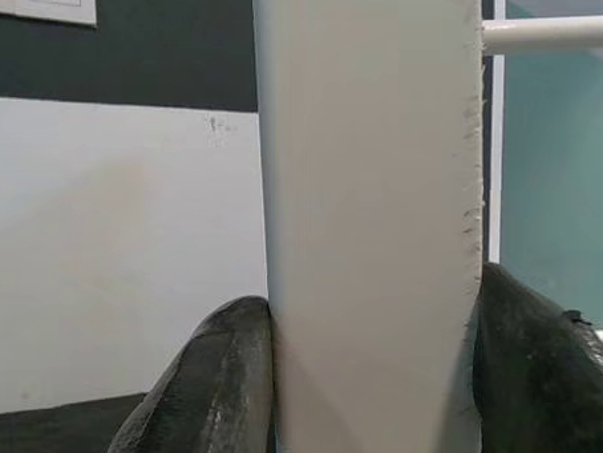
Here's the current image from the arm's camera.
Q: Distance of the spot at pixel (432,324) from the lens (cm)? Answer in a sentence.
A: By my estimate, the spot at pixel (432,324) is 8.9 cm from the camera.
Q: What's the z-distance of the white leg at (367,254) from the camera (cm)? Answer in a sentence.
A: The z-distance from the camera to the white leg at (367,254) is 8.9 cm.
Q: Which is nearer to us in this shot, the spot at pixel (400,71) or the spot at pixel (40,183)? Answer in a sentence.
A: Measured from the camera, the closer of the spot at pixel (400,71) and the spot at pixel (40,183) is the spot at pixel (400,71).
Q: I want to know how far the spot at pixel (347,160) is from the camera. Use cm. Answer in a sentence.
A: Seen from the camera, the spot at pixel (347,160) lies at a depth of 8.8 cm.
